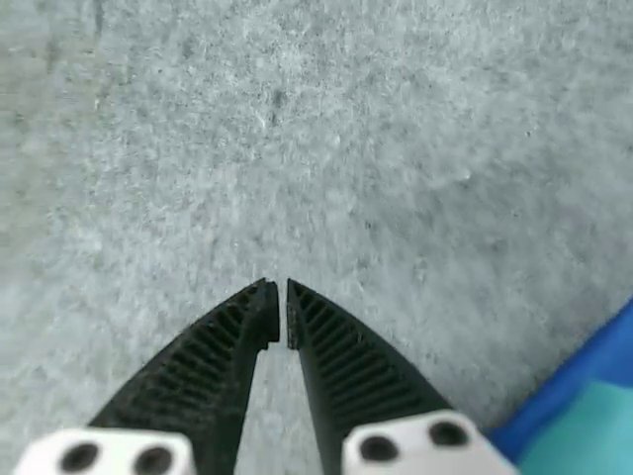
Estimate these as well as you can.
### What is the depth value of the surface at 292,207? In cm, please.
18.9

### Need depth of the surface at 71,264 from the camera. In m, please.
0.188

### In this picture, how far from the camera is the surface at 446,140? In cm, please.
19.0

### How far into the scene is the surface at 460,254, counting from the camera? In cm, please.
19.4

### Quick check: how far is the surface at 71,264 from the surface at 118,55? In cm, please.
8.8

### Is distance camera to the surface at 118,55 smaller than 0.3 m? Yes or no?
Yes.

